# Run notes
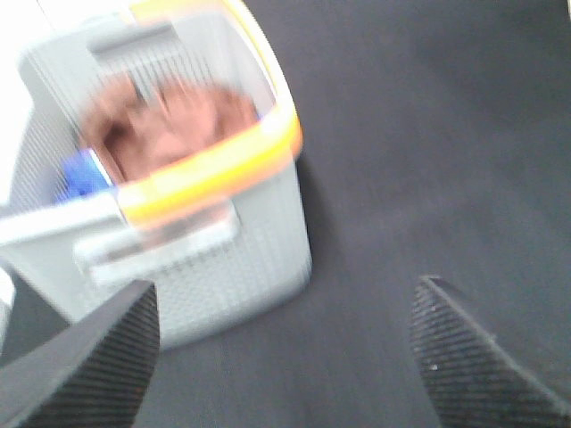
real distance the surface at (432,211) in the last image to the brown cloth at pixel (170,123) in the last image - 324 mm
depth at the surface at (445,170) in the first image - 521 mm
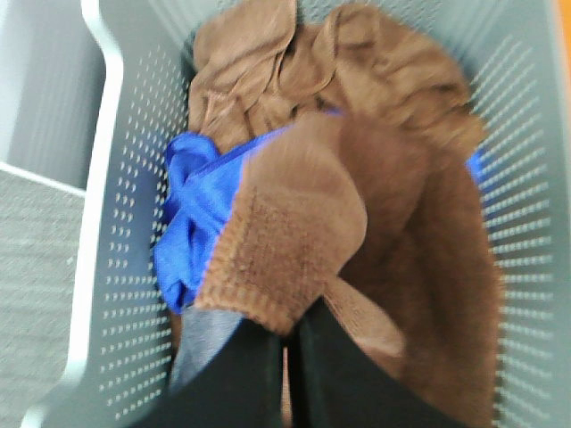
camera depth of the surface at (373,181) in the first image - 531 mm
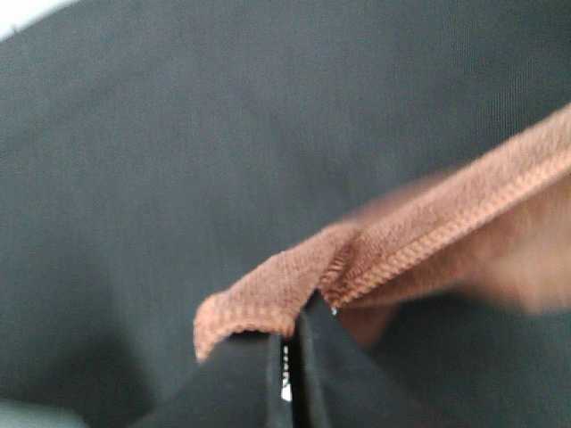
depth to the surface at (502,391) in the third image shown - 242 mm
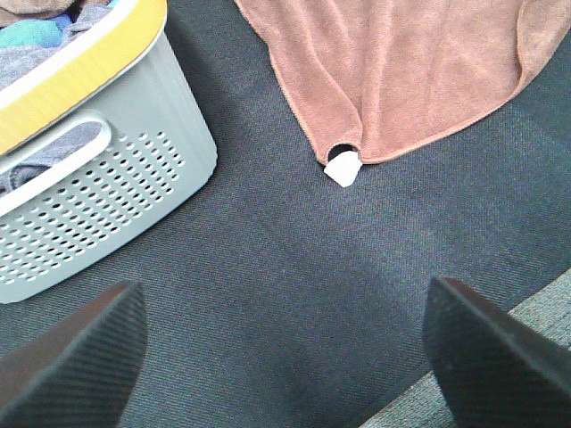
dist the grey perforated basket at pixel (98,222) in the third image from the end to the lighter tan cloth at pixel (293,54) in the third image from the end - 206 mm
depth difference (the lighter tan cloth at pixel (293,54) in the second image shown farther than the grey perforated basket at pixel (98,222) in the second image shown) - 106 mm
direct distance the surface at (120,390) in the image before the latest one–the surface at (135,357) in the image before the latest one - 23 mm
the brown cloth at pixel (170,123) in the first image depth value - 540 mm
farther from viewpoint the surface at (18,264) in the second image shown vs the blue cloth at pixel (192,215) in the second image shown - the surface at (18,264) in the second image shown
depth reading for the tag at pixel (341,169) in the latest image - 373 mm
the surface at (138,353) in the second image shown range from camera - 307 mm
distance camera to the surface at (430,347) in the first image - 109 mm
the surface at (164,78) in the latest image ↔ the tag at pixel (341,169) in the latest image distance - 162 mm
